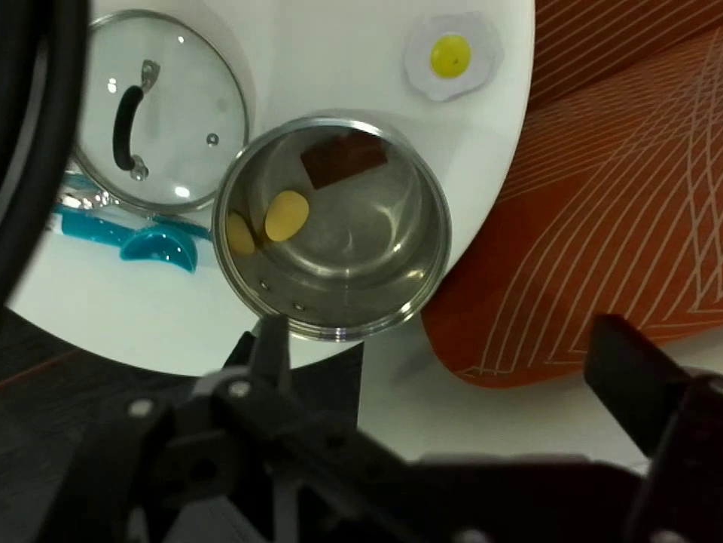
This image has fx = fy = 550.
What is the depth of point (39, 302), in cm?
57.3
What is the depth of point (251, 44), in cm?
44.7
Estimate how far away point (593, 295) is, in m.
0.46
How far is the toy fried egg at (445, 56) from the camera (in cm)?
41.4
